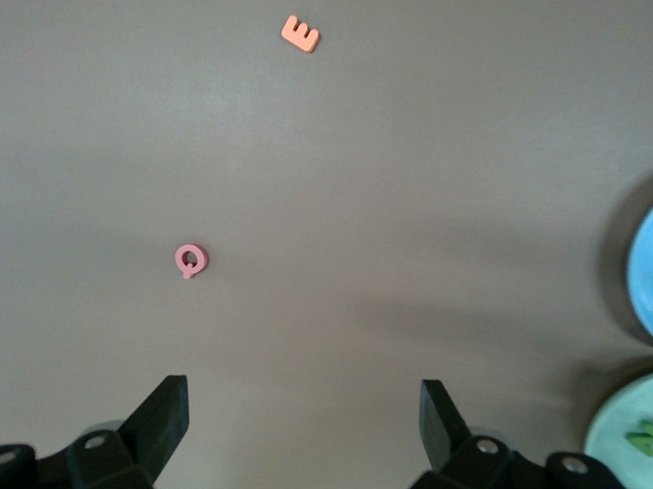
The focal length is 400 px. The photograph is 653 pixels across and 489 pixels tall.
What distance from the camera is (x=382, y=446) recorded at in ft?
1.478

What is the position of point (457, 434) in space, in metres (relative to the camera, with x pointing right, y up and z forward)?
(0.037, -0.054, 0.115)

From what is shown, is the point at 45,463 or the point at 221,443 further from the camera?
the point at 221,443

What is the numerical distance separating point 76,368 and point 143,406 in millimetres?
439

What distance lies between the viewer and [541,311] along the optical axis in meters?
0.398

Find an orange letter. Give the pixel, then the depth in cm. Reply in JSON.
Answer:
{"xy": [301, 34], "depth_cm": 36.1}

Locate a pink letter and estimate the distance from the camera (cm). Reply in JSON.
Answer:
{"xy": [190, 259], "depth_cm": 42.6}

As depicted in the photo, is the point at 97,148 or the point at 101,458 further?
the point at 97,148

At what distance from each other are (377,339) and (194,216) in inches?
9.23

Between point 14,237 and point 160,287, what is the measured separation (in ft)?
0.588

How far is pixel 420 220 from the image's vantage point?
39.2cm

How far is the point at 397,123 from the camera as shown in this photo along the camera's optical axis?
0.376 metres

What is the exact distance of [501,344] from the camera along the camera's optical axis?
410 millimetres

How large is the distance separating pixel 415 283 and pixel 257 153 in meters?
0.208

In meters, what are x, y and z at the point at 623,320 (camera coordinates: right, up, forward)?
(0.293, -0.071, 0.390)

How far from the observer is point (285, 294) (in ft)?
1.393

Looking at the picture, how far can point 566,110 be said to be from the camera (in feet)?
1.172

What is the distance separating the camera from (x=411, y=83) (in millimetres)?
367
